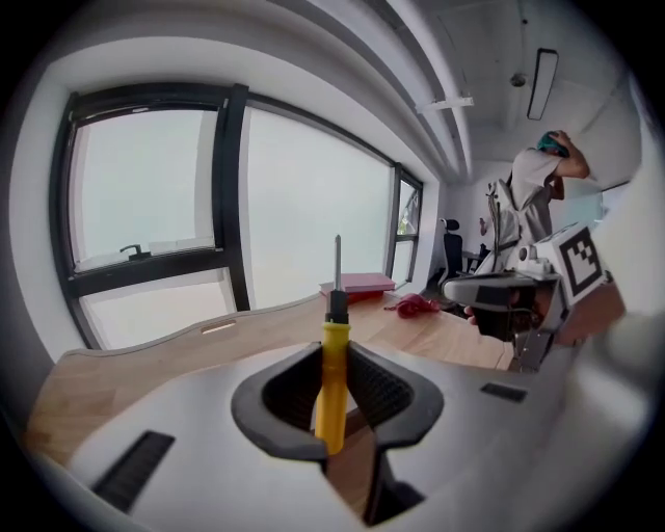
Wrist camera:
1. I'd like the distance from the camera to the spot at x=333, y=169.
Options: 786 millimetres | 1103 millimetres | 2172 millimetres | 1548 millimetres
1103 millimetres
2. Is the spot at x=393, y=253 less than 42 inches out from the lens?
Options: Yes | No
No
